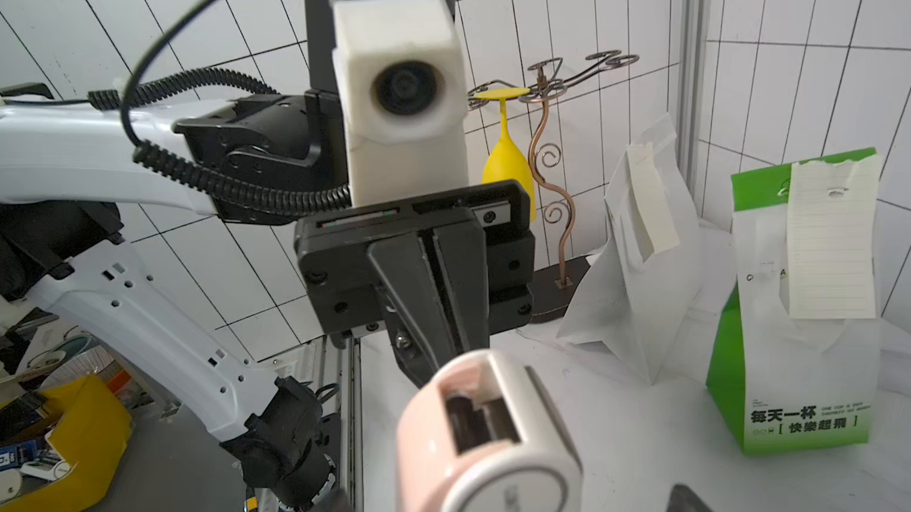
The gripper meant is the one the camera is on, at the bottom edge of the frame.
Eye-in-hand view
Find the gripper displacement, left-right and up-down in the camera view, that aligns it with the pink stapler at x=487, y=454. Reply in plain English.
Shift 0.3cm left and 3.4cm up.

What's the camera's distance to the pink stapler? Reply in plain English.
Its depth is about 6.7cm.

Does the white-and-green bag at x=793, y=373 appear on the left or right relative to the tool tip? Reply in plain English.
Right!

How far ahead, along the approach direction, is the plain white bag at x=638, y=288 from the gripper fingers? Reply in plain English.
35.9cm more.

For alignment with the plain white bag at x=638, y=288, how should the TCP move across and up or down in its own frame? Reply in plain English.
It's 15.4cm right and 12.9cm down in the gripper's frame.

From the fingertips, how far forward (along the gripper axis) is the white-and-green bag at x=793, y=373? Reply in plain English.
Approximately 24.5cm.

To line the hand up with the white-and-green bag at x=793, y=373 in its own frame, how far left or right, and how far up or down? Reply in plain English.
Shift 27.3cm right and 15.5cm down.

